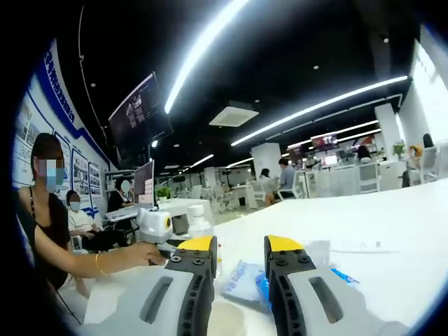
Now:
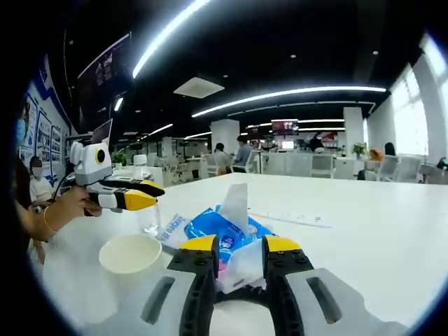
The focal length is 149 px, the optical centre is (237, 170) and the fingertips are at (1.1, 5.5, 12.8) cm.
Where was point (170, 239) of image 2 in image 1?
[237, 289]
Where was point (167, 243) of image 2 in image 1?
[235, 294]
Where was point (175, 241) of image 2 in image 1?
[242, 290]
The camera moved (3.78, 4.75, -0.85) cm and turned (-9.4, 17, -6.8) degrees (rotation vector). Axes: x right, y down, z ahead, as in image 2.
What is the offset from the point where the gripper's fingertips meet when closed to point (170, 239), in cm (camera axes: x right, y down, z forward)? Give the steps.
Match in image 1: (237, 289)
Lens distortion: too large to triangulate
Estimated depth ≈ 23.4 cm
Right of the camera ≈ -12.5 cm
Down from the camera ≈ 12.9 cm
From the fingertips = (right, down, depth) - fingertips = (-12.5, 12.9, 23.4) - (1.1, 5.5, 12.8) = (-13.6, 7.4, 10.6) cm
Between the fingers? no
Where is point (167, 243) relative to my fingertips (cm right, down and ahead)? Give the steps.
Match in image 1: (235, 294)
Lens distortion: too large to triangulate
Estimated depth ≈ 22.2 cm
Right of the camera ≈ -12.6 cm
Down from the camera ≈ 13.2 cm
From the fingertips = (right, down, depth) - fingertips = (-12.6, 13.2, 22.2) - (1.1, 5.5, 12.8) = (-13.7, 7.7, 9.4) cm
Between the fingers? no
